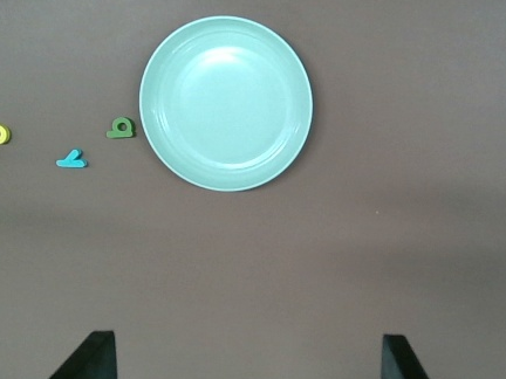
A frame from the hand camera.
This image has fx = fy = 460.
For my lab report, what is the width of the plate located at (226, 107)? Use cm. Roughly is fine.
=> 20 centimeters.
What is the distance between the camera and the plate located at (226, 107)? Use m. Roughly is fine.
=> 0.54 meters.
